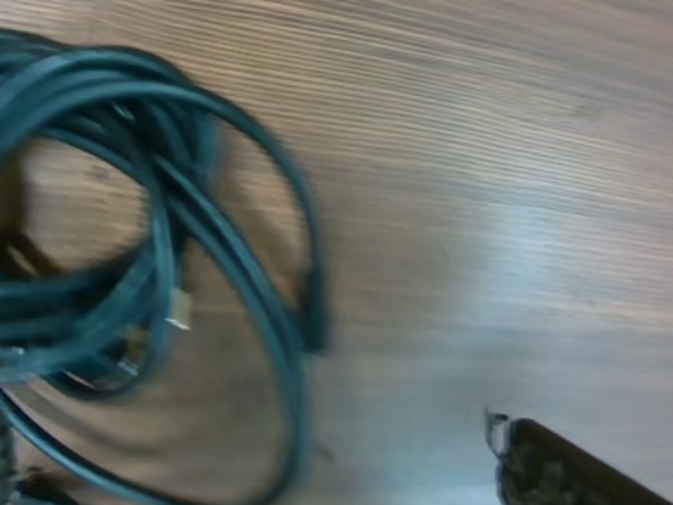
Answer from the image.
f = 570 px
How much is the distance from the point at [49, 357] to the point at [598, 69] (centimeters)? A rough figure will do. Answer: approximately 24 cm
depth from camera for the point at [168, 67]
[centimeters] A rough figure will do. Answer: approximately 17 cm
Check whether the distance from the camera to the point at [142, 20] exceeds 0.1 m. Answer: yes
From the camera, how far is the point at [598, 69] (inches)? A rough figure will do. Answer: approximately 10 in
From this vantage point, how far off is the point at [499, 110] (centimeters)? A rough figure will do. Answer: approximately 24 cm
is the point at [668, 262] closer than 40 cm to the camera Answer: yes
